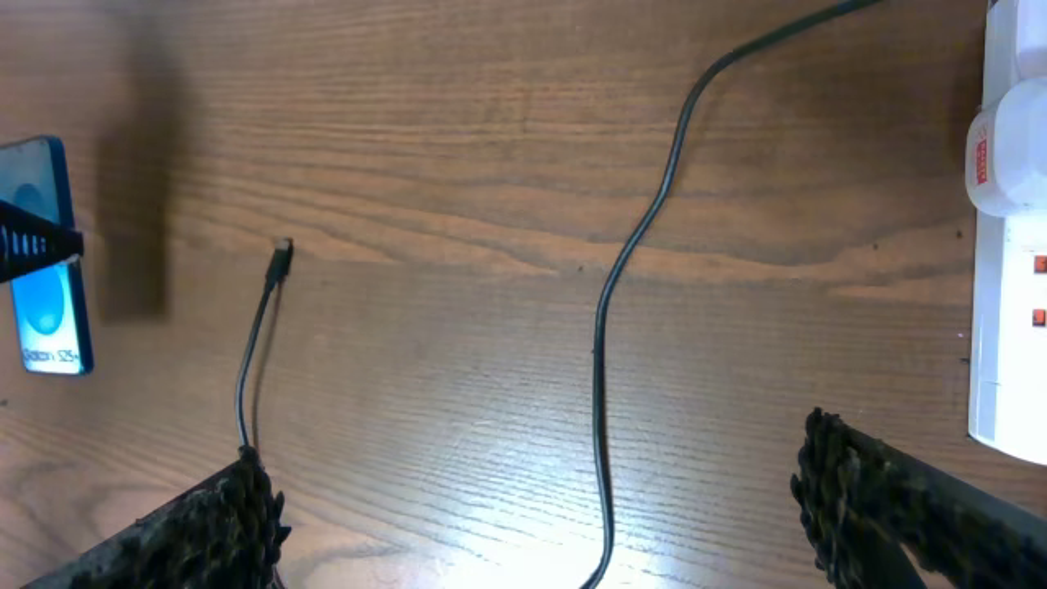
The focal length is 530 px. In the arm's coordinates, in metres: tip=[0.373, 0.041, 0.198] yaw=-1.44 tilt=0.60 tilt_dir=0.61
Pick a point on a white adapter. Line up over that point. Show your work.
White adapter: pixel (1008, 130)
Going straight down, the gripper lands at: (632, 391)
Gap right in the picture ≈ 0.146 m
Gap up in the picture ≈ 0.107 m
Picture right, in the arm's axes = (cos(yaw), sin(yaw)) = (cos(-1.44), sin(-1.44)) = (0.130, -0.991)
Picture up, in the arm's axes = (-sin(yaw), cos(yaw)) = (0.991, 0.130)
Move = gap right × picture right + gap up × picture up = 0.146 × (0.130, -0.991) + 0.107 × (0.991, 0.130) = (0.125, -0.131) m
Goal = tip + move = (0.373, 0.041) + (0.125, -0.131) = (0.498, -0.090) m
Distance to move = √(0.125² + (-0.131)²) = 0.181 m
Lined up before the move (within 0.02 m)? 0.181 ≥ 0.02, so no
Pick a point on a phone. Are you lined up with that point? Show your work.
Phone: pixel (35, 174)
Going straight down, the gripper lands at: (632, 391)
Gap right in the picture ≈ -0.365 m
Gap up in the picture ≈ 0.131 m
Picture right, in the arm's axes = (cos(yaw), sin(yaw)) = (cos(-1.44), sin(-1.44)) = (0.130, -0.991)
Picture up, in the arm's axes = (-sin(yaw), cos(yaw)) = (0.991, 0.130)
Move = gap right × picture right + gap up × picture up = -0.365 × (0.130, -0.991) + 0.131 × (0.991, 0.130) = (0.082, 0.379) m
Goal = tip + move = (0.373, 0.041) + (0.082, 0.379) = (0.455, 0.420) m
Distance to move = √(0.082² + 0.379²) = 0.388 m
Lined up (within 0.02 m)? 0.388 ≥ 0.02, so no
